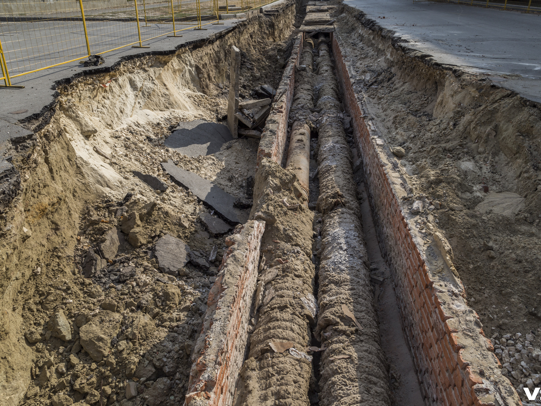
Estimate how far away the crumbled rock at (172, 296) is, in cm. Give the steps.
Edges: (170, 283), (170, 305)
Real size: about 23.3 cm
Size in the image = 305 - 283 = 22 px
Focal length: about 350 px
Distance = focal length * real size / size in the image = 350 * 23.3 / 22 = 370.7 cm
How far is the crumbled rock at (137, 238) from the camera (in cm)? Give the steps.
Edges: (137, 227), (137, 248)
Real size: about 25.4 cm
Size in the image = 248 - 227 = 21 px
Distance = focal length * real size / size in the image = 350 * 25.4 / 21 = 423.3 cm
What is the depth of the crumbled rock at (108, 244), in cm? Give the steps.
Edges: (117, 230), (103, 257)
Real size: about 36.0 cm
Size in the image = sqrt((117 - 103)^2 + (257 - 230)^2) = 30 px
Distance = focal length * real size / size in the image = 350 * 36.0 / 30 = 420.0 cm
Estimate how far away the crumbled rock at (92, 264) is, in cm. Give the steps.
Edges: (100, 256), (84, 275)
Real size: about 27.3 cm
Size in the image = sqrt((100 - 84)^2 + (275 - 256)^2) = 25 px
Distance = focal length * real size / size in the image = 350 * 27.3 / 25 = 382.2 cm
